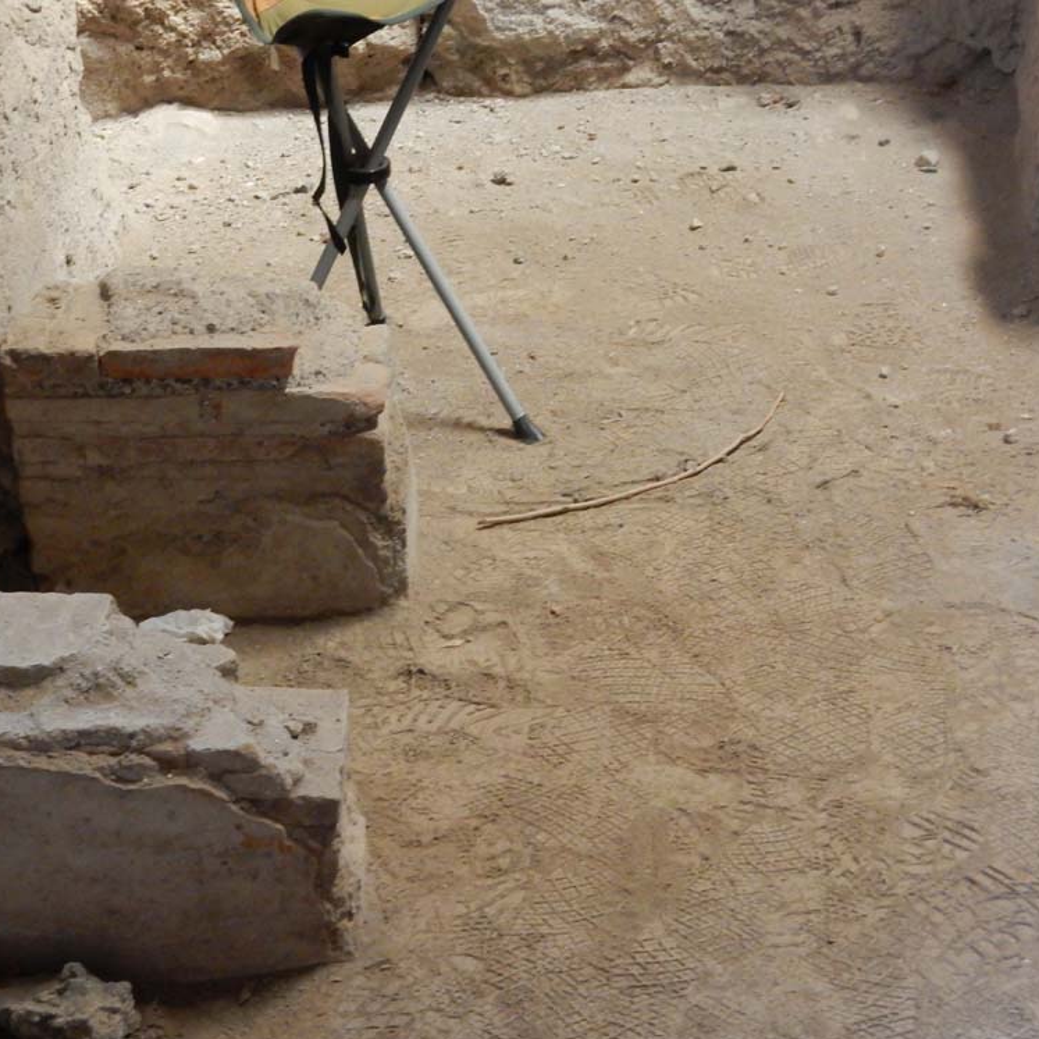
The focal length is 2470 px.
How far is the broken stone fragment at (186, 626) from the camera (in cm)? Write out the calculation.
Edges: (139, 626), (234, 626)
True span ≈ 9.4 cm
Apparent span = 234 − 139 = 95 px
Distance = focal length × true span ÷ apparent span = 2470 × 9.4 ÷ 95 = 244.4 cm
